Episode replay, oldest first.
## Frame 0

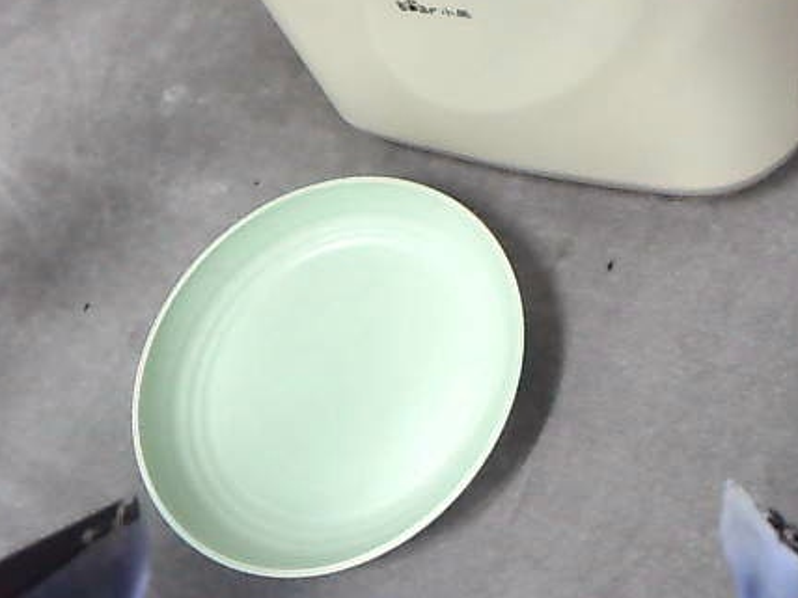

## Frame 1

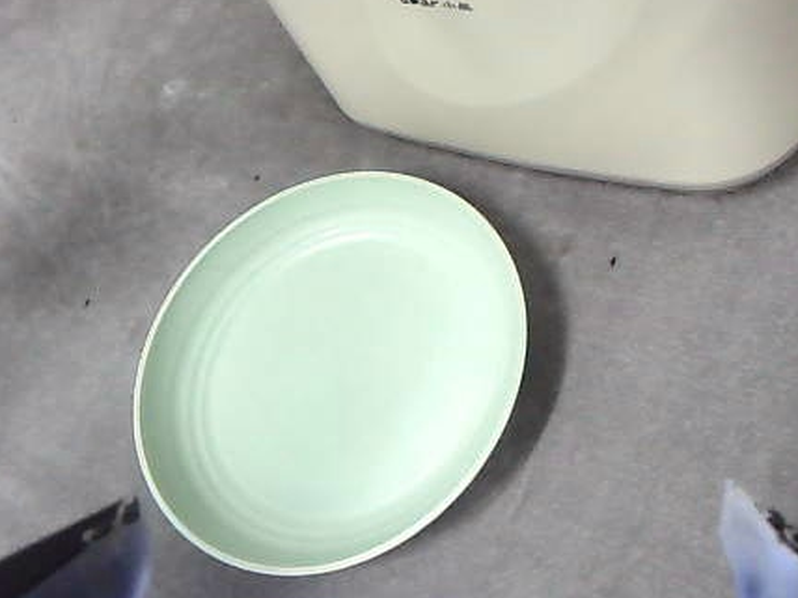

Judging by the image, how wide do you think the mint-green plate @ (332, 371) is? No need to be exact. 20 centimetres
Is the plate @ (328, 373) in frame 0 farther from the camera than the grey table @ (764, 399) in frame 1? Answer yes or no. yes
